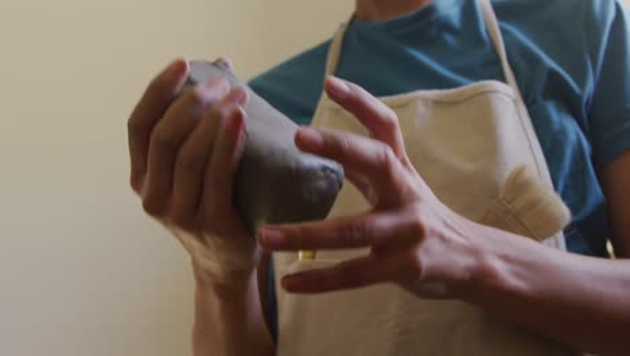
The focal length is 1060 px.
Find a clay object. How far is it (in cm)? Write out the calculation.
Position in the image: (275, 165)
Opposite edges: (207, 62), (311, 220)
Size in the image = √((311 - 207)² + (220 - 62)²) = 189 px
True size ≈ 14.0 cm
Depth = focal length × true size / size in the image = 1060 × 14.0 / 189 = 78.5 cm
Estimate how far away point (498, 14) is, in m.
1.145
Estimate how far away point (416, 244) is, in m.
0.763
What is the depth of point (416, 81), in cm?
114.1
